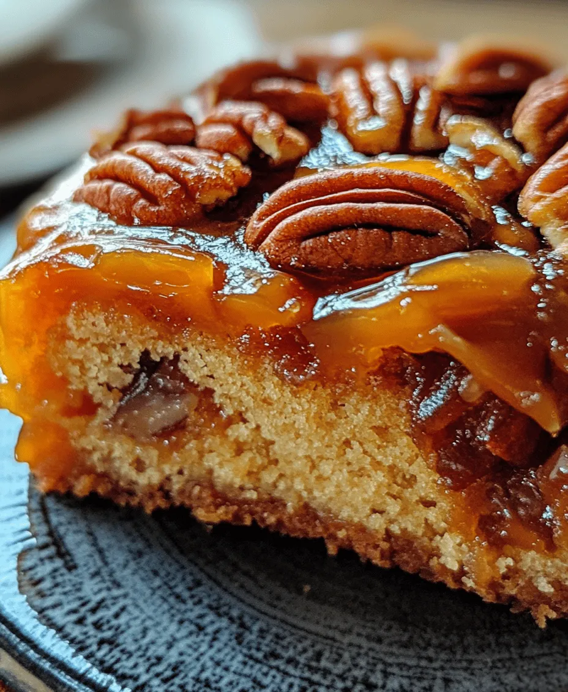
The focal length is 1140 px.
[request] Camera-to-whole pecan at x=361, y=222 range?
1: 0.150 m 2: 0.456 m 3: 0.262 m
[reply] 1
[request] The spot at x=393, y=222 is how far from the camera?
1: 0.378 m 2: 0.094 m 3: 0.237 m 4: 0.149 m
[reply] 4
[request] How far away does the spot at x=250, y=356 sit from the point where this was shot?
1: 0.549 m 2: 0.155 m 3: 0.291 m 4: 0.082 m
[reply] 2
[request] What's the distance from my viewpoint to the spot at x=448, y=354?
1: 0.054 m 2: 0.089 m 3: 0.033 m 4: 0.148 m
[reply] 4
[request] Quick one: depth of the spot at x=108, y=426?
1: 0.169 m 2: 0.078 m 3: 0.365 m
[reply] 1
[request] How much distance lies between the whole pecan at x=361, y=222 and the spot at x=108, y=426, point to point?
1: 0.049 m 2: 0.027 m
[reply] 1
[request] Tell me the distance between the spot at x=250, y=356 and the spot at x=448, y=354.
1: 0.027 m 2: 0.047 m
[reply] 1
